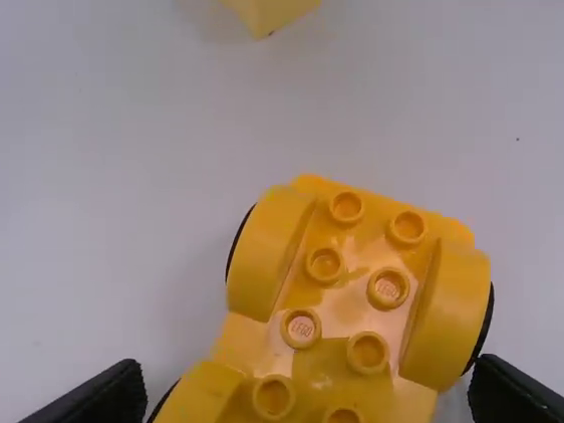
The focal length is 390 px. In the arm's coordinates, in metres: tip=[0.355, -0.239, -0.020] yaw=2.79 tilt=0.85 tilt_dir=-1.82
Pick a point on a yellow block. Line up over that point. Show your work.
Yellow block: at (270, 7)
Spot straight below the gripper: (308, 379)
Offset right in the image ~ -0.014 m
Offset up in the image ~ 0.130 m
Image right, in the arm's axes = (cos(yaw), sin(yaw)) = (cos(2.79), sin(2.79)) = (-0.939, 0.344)
Image up, in the arm's axes = (-sin(yaw), cos(yaw)) = (-0.344, -0.939)
Move = offset right * image right + offset up * image up = -0.014 * (-0.939, 0.344) + 0.130 * (-0.344, -0.939) = (-0.032, -0.127) m
Goal = tip + move = (0.355, -0.239) + (-0.032, -0.127) = (0.323, -0.366) m
Distance to move = sqrt((-0.032)**2 + (-0.127)**2) = 0.131 m
Lined up already (within 0.02 m)? 0.131 >= 0.02, so no
